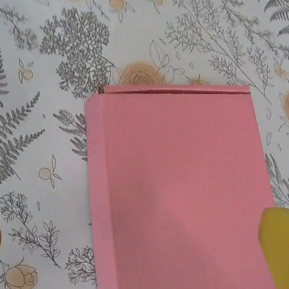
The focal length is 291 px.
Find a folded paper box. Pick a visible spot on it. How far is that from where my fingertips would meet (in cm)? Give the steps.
Where the fingertips would meet: at (130, 223), depth: about 9.3 cm
Folded paper box: at (176, 181), depth: about 19.6 cm
Forward = object depth - fingertip depth = 19.6 - 9.3 = 10.3 cm
Right of the fingertips: about 3.3 cm
Down from the fingertips: about 1.0 cm
Straight-line distance = sqrt(forward^2 + right^2 + down^2) = sqrt(10.3^2 + 3.3^2 + 1.0^2) = 10.9 cm
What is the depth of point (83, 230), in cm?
19.8
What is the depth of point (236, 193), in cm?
20.8
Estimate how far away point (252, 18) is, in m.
0.305
